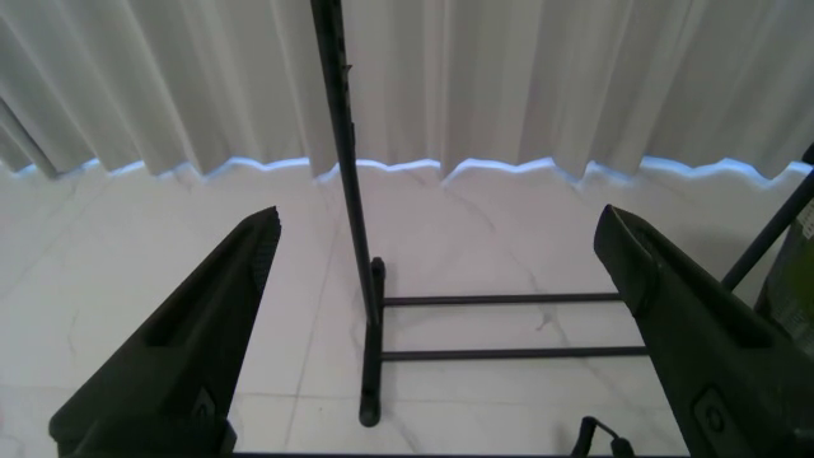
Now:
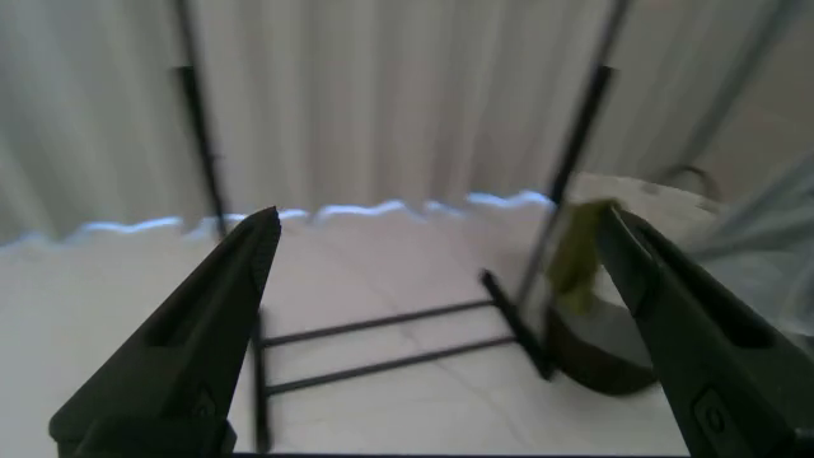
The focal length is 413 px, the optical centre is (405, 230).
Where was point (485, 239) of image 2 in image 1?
[659, 217]
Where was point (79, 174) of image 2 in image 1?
[225, 108]
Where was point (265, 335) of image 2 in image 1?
[385, 293]
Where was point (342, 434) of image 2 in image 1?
[460, 425]
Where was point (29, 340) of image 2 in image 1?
[174, 262]
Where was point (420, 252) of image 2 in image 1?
[571, 223]
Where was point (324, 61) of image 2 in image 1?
out of view
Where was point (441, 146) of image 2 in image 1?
[618, 93]
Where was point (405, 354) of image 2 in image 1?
[544, 344]
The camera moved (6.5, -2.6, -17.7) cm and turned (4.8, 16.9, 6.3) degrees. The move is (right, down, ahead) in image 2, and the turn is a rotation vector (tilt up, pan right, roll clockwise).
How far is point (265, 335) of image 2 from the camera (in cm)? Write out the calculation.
In image 1: (385, 293)
Lens distortion: small
Without the rotation = (385, 293) rotated by (-4.8, -16.9, -6.3) degrees = (266, 343)
Disparity in y = 343 - 335 = 8 px, too small to triangulate
Depth ≈ 112.4 cm
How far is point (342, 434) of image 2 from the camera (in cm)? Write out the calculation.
In image 1: (460, 425)
Lens distortion: small
Without the rotation = (460, 425) rotated by (-4.8, -16.9, -6.3) degrees = (361, 468)
Disparity in y = 468 - 434 = 34 px
Pixels from centre = 468 - 230 = 238 px
Depth = (focal length * move down - pixels from centre * move ahead) / disparity = (413 * (-2.6) - 238 * (-17.7)) / 34 = (-1073.8 - (-4212.6)) / 34 = 3138.8 / 34 = 92.3 cm
